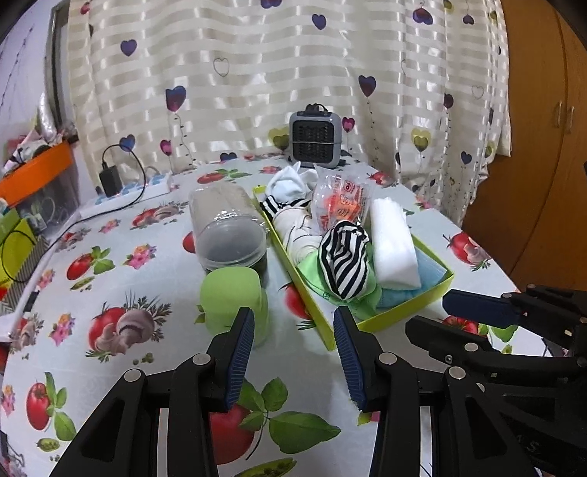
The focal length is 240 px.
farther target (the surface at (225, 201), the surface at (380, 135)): The surface at (380, 135)
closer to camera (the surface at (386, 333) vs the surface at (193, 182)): The surface at (386, 333)
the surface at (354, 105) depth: 0.600 m
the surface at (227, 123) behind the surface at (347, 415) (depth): 0.400 m
